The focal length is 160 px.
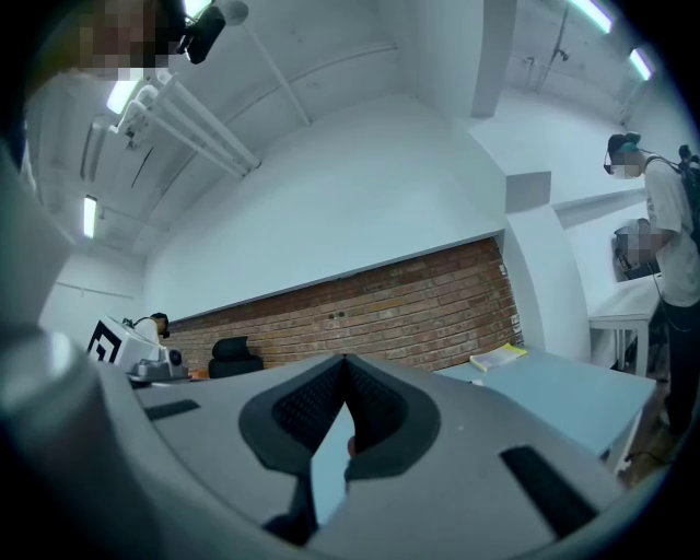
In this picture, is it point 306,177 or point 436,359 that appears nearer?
point 436,359

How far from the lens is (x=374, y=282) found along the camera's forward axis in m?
1.020

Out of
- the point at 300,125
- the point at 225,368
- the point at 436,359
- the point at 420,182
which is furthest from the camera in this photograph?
the point at 300,125

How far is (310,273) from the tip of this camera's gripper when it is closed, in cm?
91.9

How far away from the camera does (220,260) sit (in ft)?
4.251

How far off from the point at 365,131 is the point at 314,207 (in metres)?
0.828

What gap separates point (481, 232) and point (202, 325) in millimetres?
2602

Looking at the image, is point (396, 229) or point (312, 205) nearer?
point (396, 229)

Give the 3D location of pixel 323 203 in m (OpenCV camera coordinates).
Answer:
(-0.162, -0.485, 1.077)

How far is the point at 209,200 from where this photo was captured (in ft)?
5.383

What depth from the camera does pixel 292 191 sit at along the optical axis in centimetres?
119.0

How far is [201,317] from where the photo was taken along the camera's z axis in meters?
1.496

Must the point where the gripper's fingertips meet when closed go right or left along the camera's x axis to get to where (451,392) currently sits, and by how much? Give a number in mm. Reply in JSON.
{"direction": "right", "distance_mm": 50}

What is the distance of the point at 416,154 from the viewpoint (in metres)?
0.952

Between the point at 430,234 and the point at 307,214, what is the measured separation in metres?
0.799

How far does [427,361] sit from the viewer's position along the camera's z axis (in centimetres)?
83.2

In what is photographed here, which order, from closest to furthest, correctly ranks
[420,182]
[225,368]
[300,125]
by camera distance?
[420,182], [225,368], [300,125]

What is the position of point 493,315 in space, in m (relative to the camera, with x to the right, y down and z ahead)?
(0.859, 0.240, 0.763)

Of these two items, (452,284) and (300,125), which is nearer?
(452,284)

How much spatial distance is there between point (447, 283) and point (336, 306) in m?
0.706

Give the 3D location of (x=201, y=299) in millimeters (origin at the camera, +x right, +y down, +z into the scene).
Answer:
(-1418, 242, 1301)

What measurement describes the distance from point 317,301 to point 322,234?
44.7 cm

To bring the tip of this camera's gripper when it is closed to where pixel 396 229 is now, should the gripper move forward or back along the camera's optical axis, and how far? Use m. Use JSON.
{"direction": "forward", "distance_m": 0.792}

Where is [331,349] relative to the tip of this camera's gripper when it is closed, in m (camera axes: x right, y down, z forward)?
(-0.089, 0.432, 0.904)

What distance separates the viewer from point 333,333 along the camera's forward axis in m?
1.031

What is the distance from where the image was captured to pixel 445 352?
0.811 meters

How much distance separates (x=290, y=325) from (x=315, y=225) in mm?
724
